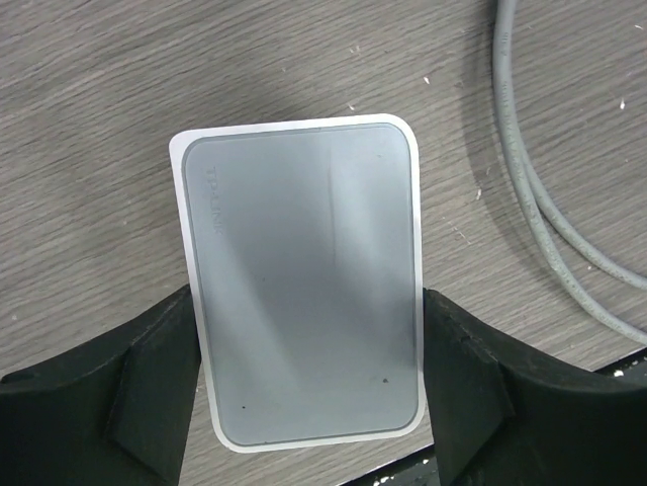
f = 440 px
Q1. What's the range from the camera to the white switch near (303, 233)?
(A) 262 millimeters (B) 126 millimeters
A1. B

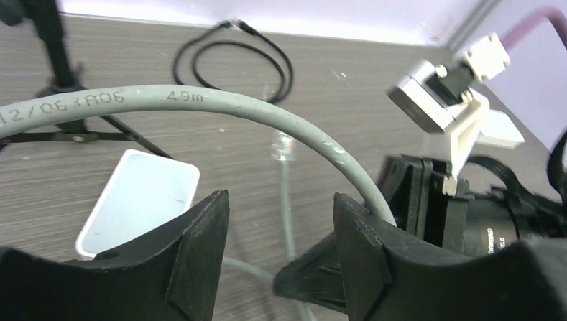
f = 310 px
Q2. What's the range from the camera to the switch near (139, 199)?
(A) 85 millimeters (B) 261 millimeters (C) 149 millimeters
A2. B

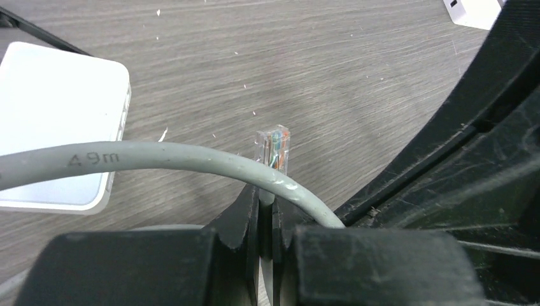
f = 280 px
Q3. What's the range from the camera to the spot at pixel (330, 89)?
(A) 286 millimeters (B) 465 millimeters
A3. A

